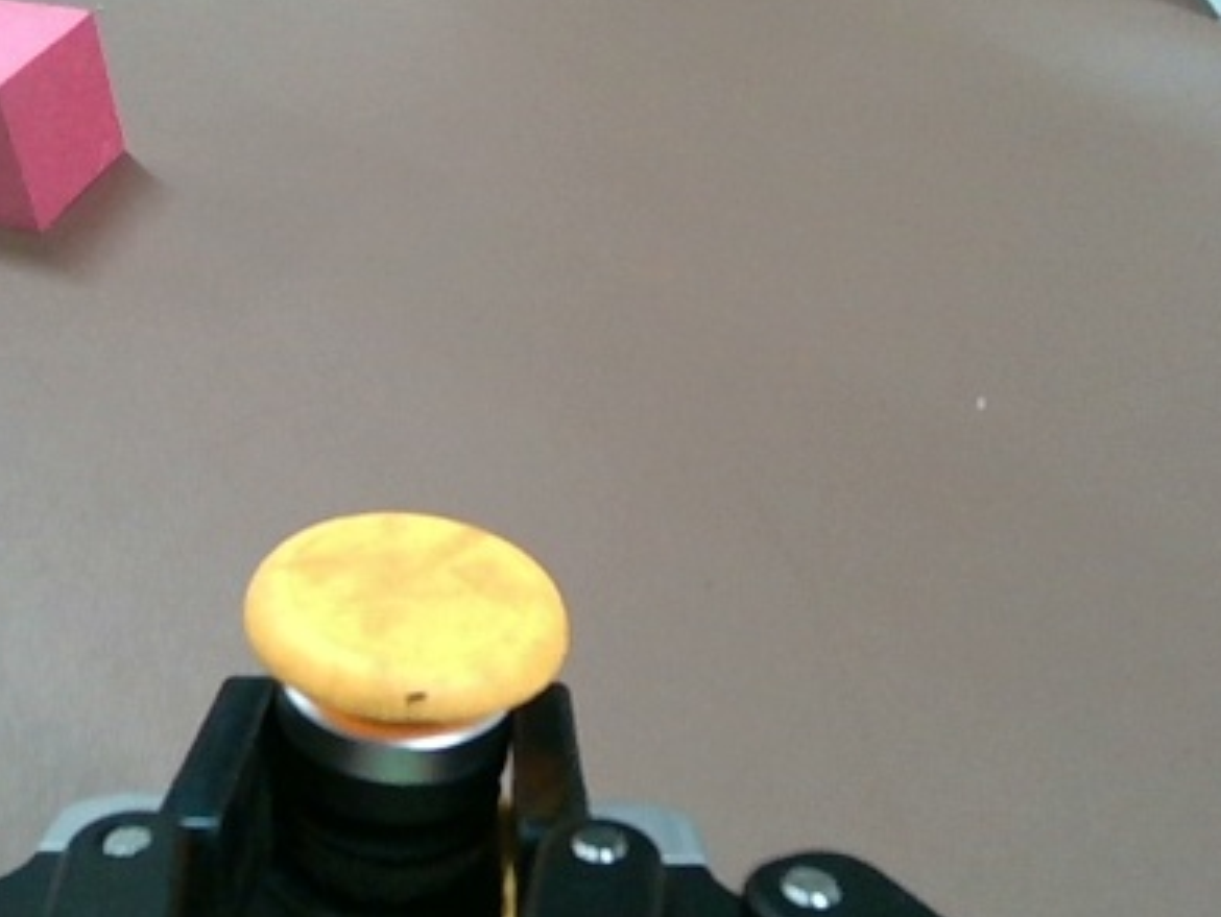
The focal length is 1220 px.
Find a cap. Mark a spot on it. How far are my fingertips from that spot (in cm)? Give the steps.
Where the fingertips would meet: at (393, 800), depth ≈ 16.4 cm
Cap: at (408, 611), depth ≈ 14.3 cm
Forward = object depth − fingertip depth = 14.3 − 16.4 = -2.1 cm
Right of the fingertips ≈ 0.3 cm
Down from the fingertips ≈ -3.0 cm
Total distance = √(forward² + right² + down²) = √((-2.1)² + 0.3² + (-3.0)²) = 3.7 cm
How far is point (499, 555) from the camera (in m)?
0.155
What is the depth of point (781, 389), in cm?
36.0
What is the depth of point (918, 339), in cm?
37.5
